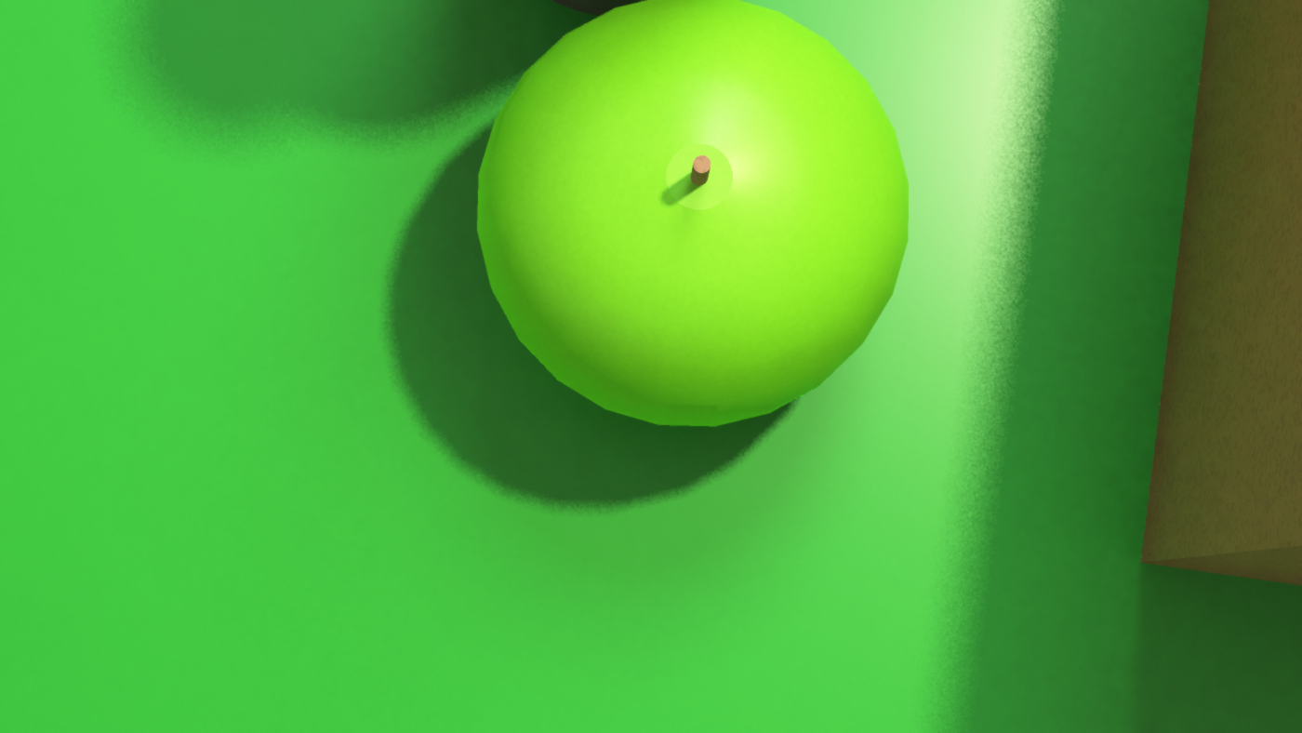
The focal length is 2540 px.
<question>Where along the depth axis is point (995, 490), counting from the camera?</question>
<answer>Depth: 0.417 m.</answer>
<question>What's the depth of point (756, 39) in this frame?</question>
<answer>Looks like 0.369 m.</answer>
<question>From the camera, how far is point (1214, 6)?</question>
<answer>0.421 m or so.</answer>
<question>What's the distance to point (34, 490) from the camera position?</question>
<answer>0.414 m or so.</answer>
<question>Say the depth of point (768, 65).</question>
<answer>Approximately 0.366 m.</answer>
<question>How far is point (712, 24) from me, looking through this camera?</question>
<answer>It's about 0.370 m away.</answer>
